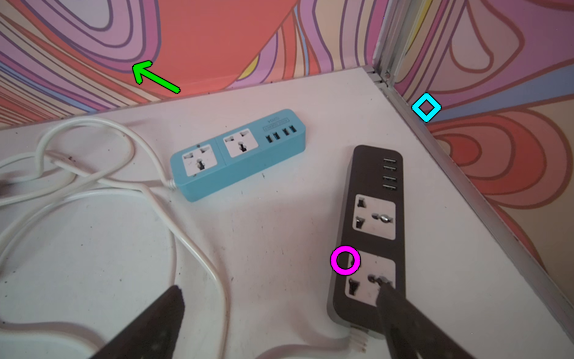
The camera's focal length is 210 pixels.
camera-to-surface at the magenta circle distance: 17.6 cm
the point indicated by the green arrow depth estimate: 33.5 cm
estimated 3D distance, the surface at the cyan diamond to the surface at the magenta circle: 28.2 cm
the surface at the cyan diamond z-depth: 32.8 cm
